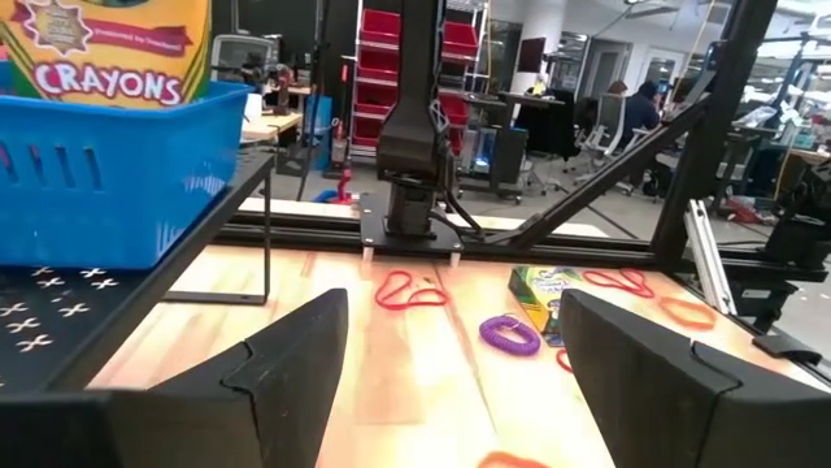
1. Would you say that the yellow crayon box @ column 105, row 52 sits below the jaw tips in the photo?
no
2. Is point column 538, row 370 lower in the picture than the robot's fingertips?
yes
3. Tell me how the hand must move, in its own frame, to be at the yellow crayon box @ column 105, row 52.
15.5 cm to the left, then 7.0 cm up, then 11.2 cm forward
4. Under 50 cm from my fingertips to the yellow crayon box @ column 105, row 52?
yes
